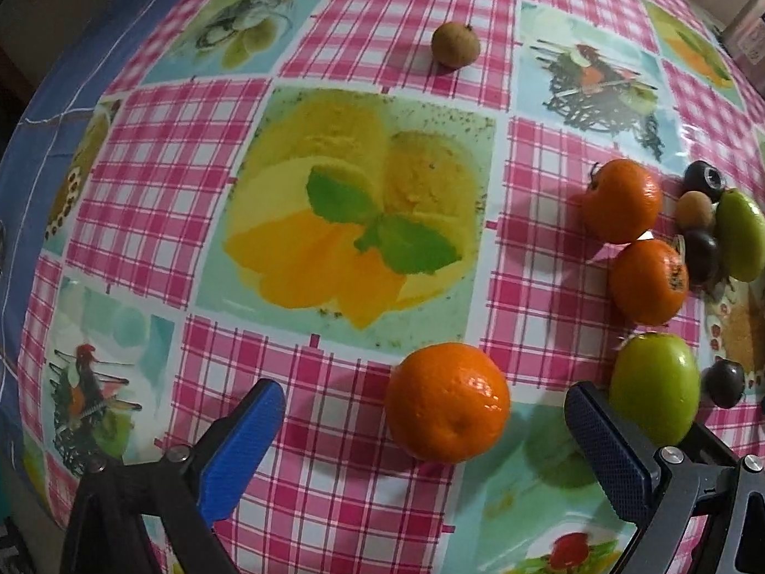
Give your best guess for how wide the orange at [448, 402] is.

About 0.038 metres.

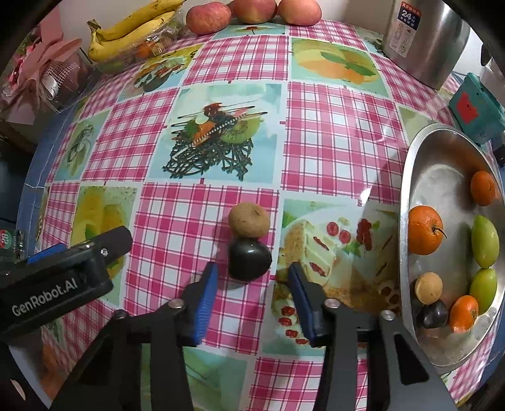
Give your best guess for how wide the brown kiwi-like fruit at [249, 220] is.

About 0.026 metres.

